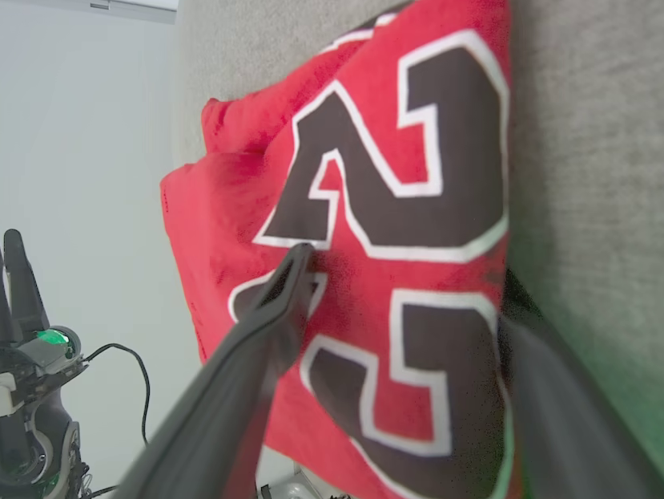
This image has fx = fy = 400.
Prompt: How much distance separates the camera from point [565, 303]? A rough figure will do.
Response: 0.07 metres.

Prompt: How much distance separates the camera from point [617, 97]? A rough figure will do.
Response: 0.05 metres.

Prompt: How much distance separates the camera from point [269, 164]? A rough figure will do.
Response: 0.16 metres.

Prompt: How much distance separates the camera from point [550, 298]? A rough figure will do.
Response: 0.07 metres.

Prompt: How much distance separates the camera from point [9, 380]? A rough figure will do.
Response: 0.27 metres.

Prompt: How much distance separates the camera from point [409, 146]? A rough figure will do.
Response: 0.08 metres.

